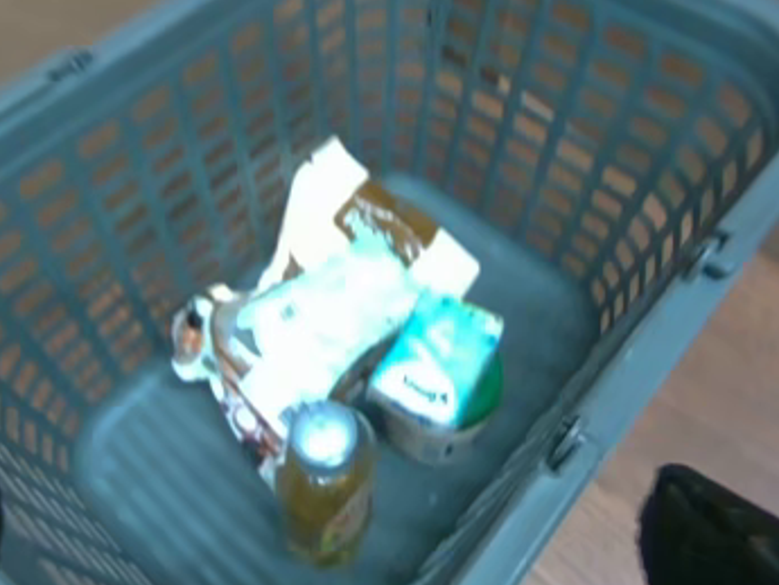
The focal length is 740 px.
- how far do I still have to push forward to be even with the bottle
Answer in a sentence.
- Only counting the approach direction, the bottle is forward of the fingertip plane by 18.1 cm.
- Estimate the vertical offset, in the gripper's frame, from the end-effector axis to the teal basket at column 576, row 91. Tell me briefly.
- It's 4.7 cm down.
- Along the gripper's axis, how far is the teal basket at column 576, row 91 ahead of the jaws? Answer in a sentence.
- Along where the gripper points, the separation between its tips and the teal basket is 37.9 cm.
